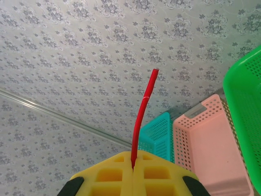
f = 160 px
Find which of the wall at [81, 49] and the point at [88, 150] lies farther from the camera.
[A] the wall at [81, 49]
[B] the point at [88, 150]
B

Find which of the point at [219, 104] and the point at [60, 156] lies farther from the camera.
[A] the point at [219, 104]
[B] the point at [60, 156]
B

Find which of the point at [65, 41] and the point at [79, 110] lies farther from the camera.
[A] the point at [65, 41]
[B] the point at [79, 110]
B

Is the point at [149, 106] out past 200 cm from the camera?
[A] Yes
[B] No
B

